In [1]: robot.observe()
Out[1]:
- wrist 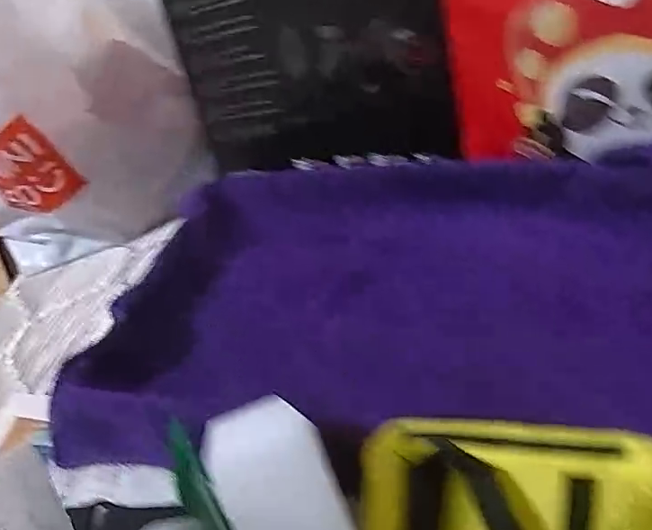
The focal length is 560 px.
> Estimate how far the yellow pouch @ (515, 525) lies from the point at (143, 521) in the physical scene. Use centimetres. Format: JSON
{"result_cm": 16.6}
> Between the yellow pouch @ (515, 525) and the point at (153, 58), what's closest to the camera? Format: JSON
{"result": "yellow pouch @ (515, 525)"}
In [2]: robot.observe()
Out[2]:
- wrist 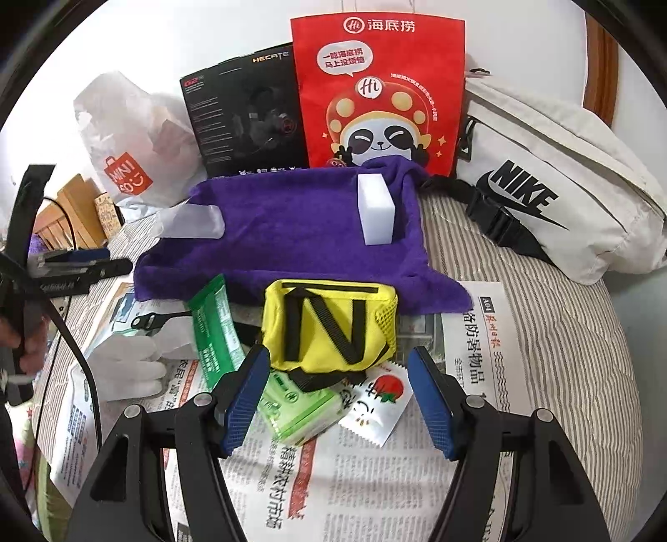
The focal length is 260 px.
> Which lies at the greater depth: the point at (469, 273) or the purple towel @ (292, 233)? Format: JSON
{"result": "purple towel @ (292, 233)"}
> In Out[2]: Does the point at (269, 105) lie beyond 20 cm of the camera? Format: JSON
{"result": true}
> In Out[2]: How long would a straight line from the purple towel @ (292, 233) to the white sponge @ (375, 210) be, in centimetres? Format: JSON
{"result_cm": 11.3}
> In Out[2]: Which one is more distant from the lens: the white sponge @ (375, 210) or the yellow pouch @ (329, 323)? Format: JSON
{"result": "white sponge"}
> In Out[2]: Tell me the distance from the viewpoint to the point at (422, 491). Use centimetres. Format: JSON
{"result_cm": 12.7}
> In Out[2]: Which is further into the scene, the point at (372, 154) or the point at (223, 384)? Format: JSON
{"result": "point at (372, 154)"}
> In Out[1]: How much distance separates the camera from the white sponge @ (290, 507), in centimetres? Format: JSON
{"result_cm": 13.3}
